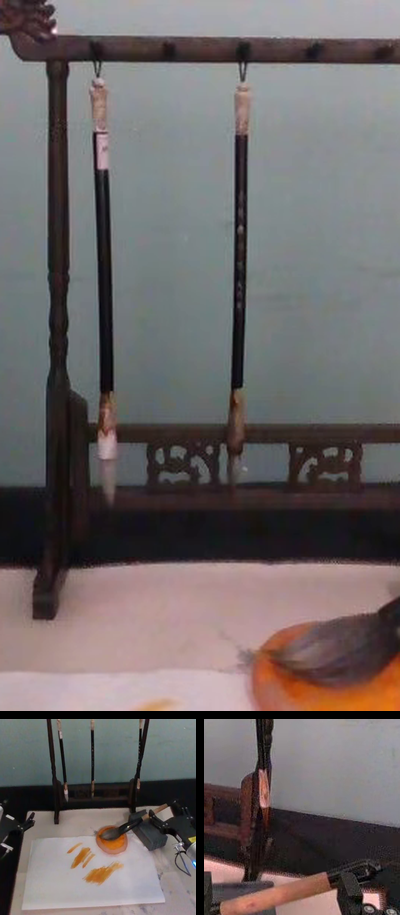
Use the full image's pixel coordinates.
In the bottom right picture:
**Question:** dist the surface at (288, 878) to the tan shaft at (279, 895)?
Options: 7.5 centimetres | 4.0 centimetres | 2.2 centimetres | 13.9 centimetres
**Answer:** 13.9 centimetres

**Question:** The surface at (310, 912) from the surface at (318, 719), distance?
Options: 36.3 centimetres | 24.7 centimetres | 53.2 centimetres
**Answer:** 24.7 centimetres

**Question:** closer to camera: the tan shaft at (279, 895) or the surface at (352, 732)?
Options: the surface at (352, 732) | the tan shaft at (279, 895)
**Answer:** the tan shaft at (279, 895)

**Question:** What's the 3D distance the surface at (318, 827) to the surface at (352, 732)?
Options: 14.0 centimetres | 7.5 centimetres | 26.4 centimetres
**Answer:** 14.0 centimetres

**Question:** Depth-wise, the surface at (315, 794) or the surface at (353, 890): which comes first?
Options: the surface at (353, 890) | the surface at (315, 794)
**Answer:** the surface at (353, 890)

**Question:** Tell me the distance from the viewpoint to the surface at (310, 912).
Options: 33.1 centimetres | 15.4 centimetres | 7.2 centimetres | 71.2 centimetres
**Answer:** 33.1 centimetres

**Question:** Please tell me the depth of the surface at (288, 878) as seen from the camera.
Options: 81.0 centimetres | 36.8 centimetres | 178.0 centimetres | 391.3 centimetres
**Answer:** 36.8 centimetres

